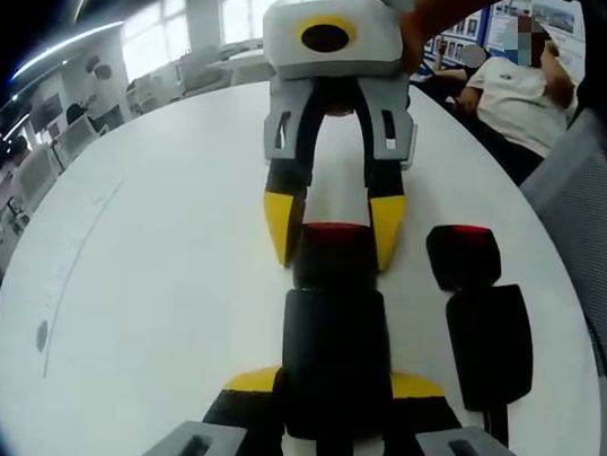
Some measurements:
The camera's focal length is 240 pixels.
[INFO] farthest of the point at [366, 79] and the point at [139, 185]: The point at [139, 185]
[INFO] the point at [139, 185] to the point at [328, 131] straight line: 27.5 cm
[INFO] deeper object, the point at [265, 195] vs the point at [328, 131]: The point at [328, 131]
[INFO] camera-to-point at [288, 171] distance: 15.7 cm
[INFO] sensor-to-point at [399, 350] distance: 12.2 cm
